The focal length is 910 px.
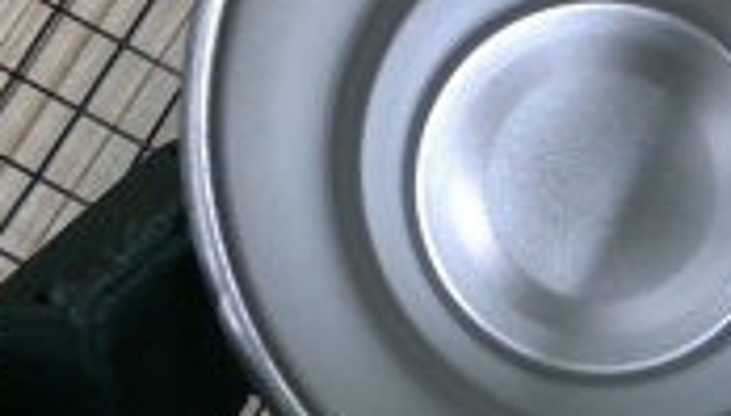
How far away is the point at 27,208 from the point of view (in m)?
0.173

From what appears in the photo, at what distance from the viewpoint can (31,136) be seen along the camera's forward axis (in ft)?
0.568

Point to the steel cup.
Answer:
(682,123)

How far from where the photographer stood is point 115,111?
0.171 m

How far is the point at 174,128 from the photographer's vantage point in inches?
6.69
